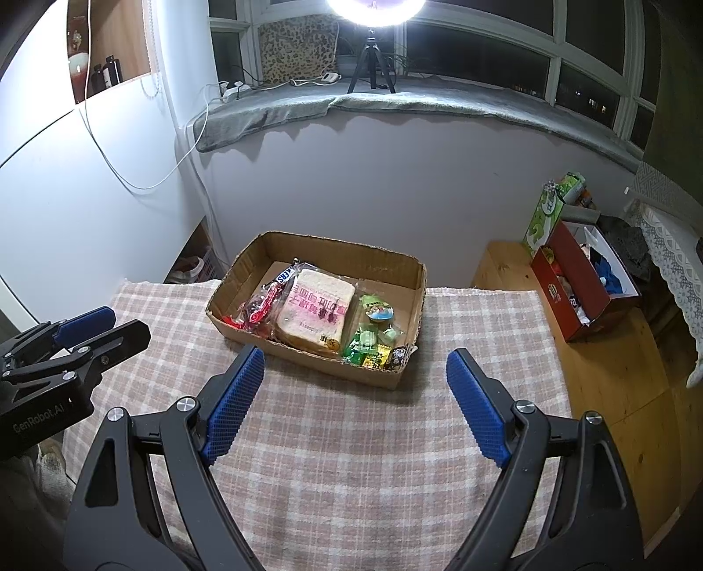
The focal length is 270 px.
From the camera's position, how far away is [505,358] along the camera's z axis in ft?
1.03

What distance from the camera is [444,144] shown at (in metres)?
0.61

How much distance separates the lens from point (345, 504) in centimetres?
20.8

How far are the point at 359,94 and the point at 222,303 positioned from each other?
0.56m

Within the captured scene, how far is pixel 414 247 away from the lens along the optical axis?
2.880ft

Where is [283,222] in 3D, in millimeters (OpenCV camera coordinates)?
(-219, -175, 823)

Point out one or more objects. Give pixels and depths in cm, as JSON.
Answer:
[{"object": "checked tablecloth", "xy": [352, 439], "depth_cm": 26.1}, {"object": "cardboard box", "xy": [334, 253], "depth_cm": 39.4}]

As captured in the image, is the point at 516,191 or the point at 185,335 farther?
the point at 516,191

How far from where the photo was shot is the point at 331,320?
0.32 metres

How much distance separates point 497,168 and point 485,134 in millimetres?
111

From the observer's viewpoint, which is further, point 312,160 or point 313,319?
point 312,160

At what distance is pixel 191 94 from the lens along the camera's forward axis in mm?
579

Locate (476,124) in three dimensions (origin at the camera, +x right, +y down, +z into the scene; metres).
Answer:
(0.314, -0.392, 0.559)

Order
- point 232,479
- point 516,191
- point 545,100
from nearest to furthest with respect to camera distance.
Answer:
point 232,479, point 516,191, point 545,100

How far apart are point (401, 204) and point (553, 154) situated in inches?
20.10

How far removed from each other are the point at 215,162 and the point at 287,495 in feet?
2.62

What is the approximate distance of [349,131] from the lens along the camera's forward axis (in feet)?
2.00

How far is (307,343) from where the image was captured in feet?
0.99
